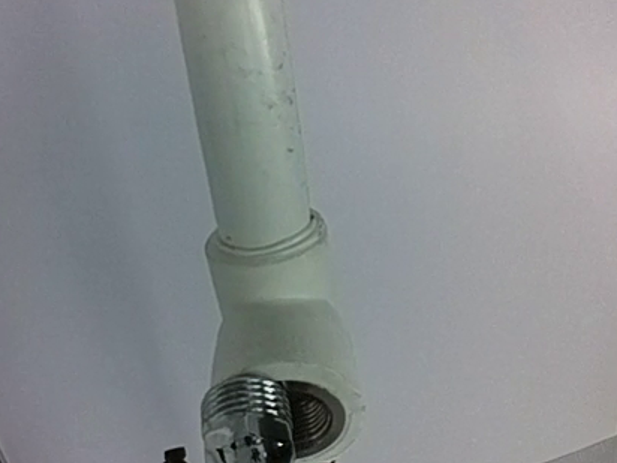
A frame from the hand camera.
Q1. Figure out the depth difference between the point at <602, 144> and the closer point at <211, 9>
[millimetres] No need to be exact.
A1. 473

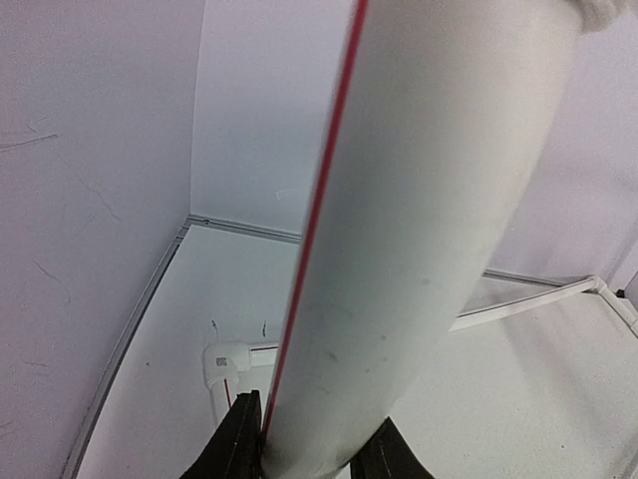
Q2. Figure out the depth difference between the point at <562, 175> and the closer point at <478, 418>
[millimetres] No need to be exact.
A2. 177

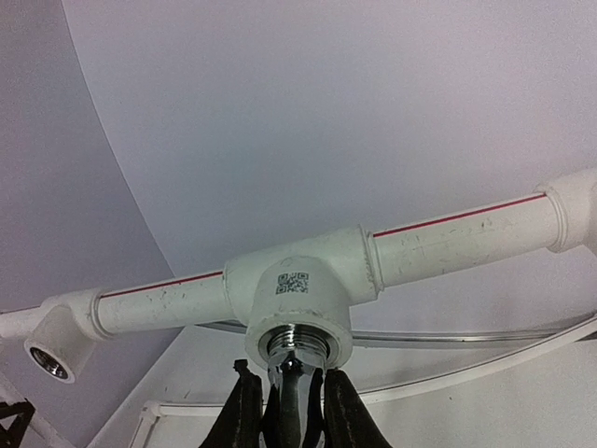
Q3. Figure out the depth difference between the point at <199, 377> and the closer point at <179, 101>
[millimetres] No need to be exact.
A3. 87

